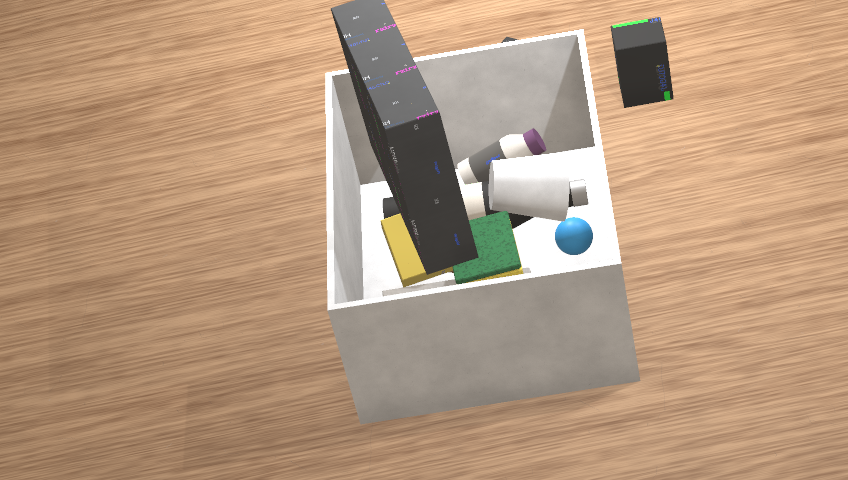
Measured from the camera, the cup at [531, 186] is 2.3 metres away.
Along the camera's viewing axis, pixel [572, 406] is 2.2 metres out.
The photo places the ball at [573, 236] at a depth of 2.4 metres.
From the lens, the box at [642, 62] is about 2.5 metres away.
